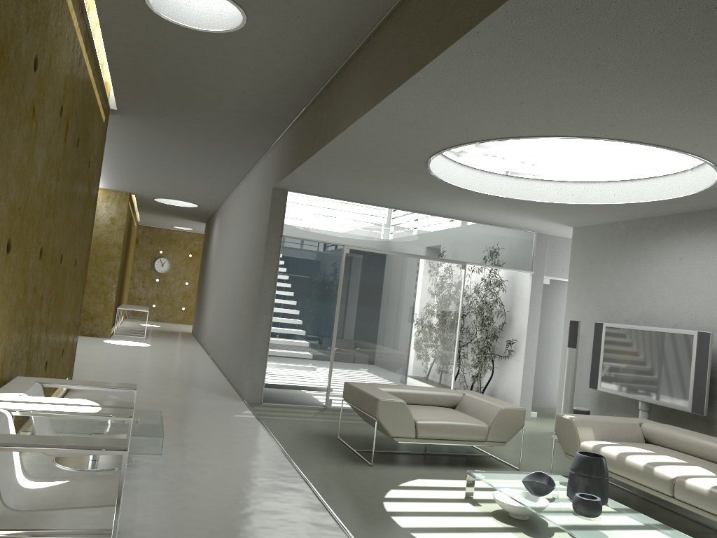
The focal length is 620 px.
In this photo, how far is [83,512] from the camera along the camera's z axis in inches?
139

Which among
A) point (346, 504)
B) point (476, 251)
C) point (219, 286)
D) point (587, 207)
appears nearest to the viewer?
point (346, 504)

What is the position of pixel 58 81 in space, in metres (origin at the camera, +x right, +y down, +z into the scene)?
(-1.97, -1.23, 4.08)

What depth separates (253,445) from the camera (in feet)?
18.2

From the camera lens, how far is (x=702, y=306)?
6.17 m

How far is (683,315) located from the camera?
6.38 m

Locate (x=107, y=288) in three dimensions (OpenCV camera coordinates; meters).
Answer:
(-5.60, 0.43, 13.84)

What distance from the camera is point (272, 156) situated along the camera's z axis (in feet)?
26.8

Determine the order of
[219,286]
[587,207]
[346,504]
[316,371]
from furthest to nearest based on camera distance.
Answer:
[219,286] > [316,371] > [587,207] > [346,504]

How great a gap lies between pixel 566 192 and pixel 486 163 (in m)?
0.97

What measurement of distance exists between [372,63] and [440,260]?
4.40 metres

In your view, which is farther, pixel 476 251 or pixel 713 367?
pixel 476 251

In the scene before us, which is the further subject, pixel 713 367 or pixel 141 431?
pixel 713 367

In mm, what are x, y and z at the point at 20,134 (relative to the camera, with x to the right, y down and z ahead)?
(-1770, -703, 3254)

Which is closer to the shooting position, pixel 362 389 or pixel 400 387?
pixel 362 389

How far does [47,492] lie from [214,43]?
359 cm

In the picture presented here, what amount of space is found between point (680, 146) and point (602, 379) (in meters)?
3.47

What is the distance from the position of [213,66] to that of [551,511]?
4452 mm

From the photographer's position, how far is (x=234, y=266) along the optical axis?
1053 centimetres

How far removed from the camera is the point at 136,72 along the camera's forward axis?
19.3ft

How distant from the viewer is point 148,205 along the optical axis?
16011 mm

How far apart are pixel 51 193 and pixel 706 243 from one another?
5945 millimetres

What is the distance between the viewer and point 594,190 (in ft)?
21.6
